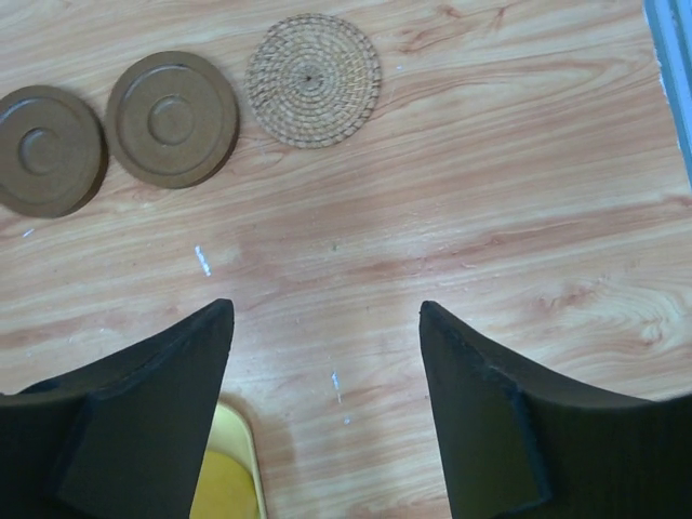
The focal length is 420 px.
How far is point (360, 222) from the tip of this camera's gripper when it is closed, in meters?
0.187

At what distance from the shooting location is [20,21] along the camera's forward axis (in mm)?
355

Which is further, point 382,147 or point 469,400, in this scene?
point 382,147

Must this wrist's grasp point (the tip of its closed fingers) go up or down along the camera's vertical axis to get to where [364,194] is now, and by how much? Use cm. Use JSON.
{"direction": "up", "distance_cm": 6.8}

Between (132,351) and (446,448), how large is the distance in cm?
8.4

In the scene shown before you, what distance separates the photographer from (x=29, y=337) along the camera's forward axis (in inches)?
13.83

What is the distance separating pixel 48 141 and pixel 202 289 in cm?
17.9

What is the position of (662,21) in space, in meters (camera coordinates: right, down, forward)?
(0.239, -0.177, 0.313)

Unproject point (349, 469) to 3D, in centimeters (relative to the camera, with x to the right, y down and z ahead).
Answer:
(0.5, 16.6, 32.6)

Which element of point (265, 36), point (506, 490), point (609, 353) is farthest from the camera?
point (265, 36)

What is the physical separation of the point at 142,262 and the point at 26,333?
0.120 metres

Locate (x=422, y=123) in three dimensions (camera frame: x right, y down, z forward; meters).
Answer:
(0.062, -0.103, 0.326)

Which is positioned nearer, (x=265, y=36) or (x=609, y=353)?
(x=609, y=353)

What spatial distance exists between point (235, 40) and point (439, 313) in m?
0.308

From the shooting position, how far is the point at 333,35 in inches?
12.88

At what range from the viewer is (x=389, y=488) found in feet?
1.061

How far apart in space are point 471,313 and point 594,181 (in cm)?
13.5

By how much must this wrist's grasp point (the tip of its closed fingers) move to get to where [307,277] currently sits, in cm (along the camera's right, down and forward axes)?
(-2.1, -0.3, 18.3)

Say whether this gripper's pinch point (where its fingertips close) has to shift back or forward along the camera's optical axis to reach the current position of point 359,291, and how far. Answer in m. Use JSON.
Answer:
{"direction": "forward", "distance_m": 0.179}

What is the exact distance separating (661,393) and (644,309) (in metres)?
0.062

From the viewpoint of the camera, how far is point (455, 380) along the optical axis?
0.105m

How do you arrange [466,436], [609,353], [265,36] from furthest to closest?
[265,36] > [609,353] > [466,436]

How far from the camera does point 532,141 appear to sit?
318mm

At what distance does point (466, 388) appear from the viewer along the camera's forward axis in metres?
0.095

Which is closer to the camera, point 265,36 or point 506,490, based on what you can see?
point 506,490

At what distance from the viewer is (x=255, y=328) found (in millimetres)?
335

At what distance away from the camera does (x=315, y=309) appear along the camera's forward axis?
33.1 cm
